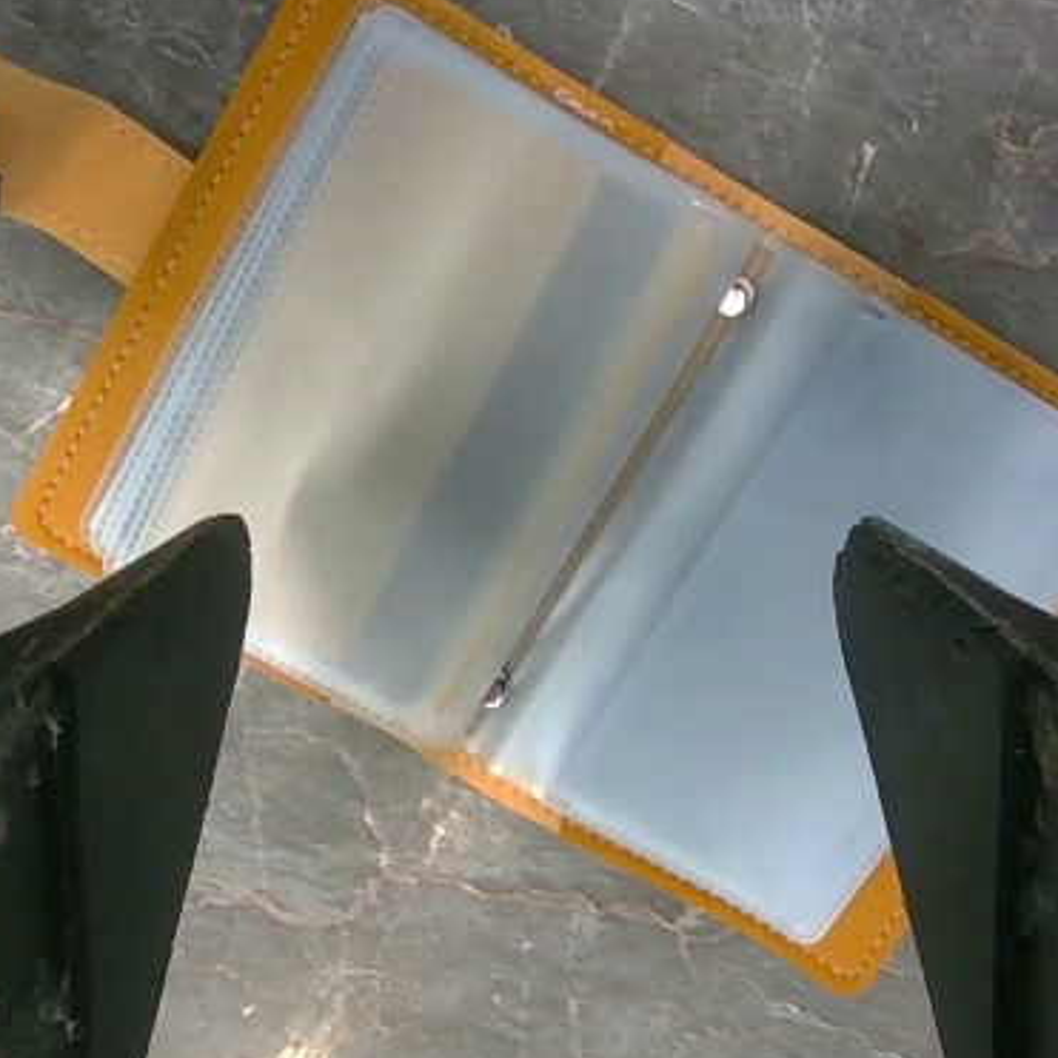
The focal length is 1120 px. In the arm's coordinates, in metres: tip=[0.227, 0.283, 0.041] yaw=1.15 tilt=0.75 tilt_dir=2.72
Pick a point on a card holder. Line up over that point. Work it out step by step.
Card holder: at (548, 412)
Going straight down, the gripper lands at: (539, 511)
Error right in the image ≈ 0.002 m
Error up in the image ≈ 0.015 m
Image right, in the arm's axes = (cos(yaw), sin(yaw)) = (cos(1.15), sin(1.15)) = (0.408, 0.913)
Image up, in the arm's axes = (-sin(yaw), cos(yaw)) = (-0.913, 0.408)
Move = error right · image right + error up · image up = 0.002 · (0.408, 0.913) + 0.015 · (-0.913, 0.408) = (-0.013, 0.008) m
Target = tip + move = (0.227, 0.283) + (-0.013, 0.008) = (0.214, 0.291) m
Length of the move = √((-0.013)² + 0.008²) = 0.015 m
Lined up already (within 0.02 m)? 0.015 < 0.02, so yes
